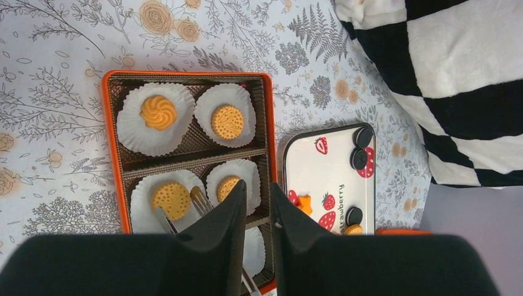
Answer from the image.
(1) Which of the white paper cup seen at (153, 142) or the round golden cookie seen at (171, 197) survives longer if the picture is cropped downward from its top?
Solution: the round golden cookie
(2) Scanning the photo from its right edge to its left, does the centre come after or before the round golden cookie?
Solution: before
